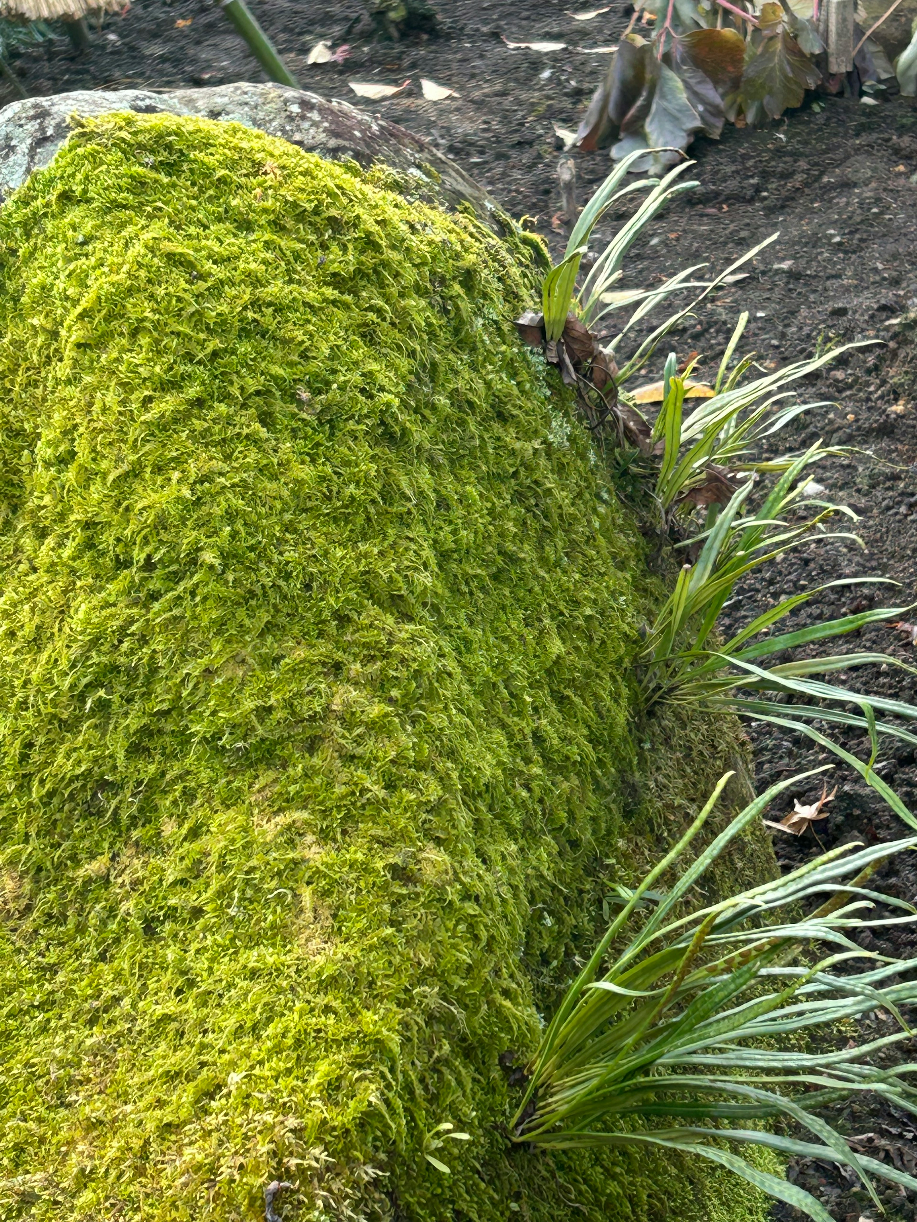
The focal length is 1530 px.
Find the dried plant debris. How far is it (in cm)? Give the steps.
Position in the image: (805, 814)
Opposite edges: (768, 826), (836, 792)
Span in the image = sqrt((836 - 768)^2 + (826 - 792)^2) = 76 px
Real span: about 4.9 cm
Depth = focal length * real span / span in the image = 1530 * 4.9 / 76 = 98.6 cm
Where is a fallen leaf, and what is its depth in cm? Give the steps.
Position in the image: (658, 387)
Opposite edges: (631, 396), (713, 389)
Span in the image = sqrt((713 - 631)^2 + (396 - 389)^2) = 82 px
Real span: about 6.6 cm
Depth = focal length * real span / span in the image = 1530 * 6.6 / 82 = 123.1 cm
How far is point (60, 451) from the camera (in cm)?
72.3
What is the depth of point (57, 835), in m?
0.689
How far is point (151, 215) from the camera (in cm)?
73.6
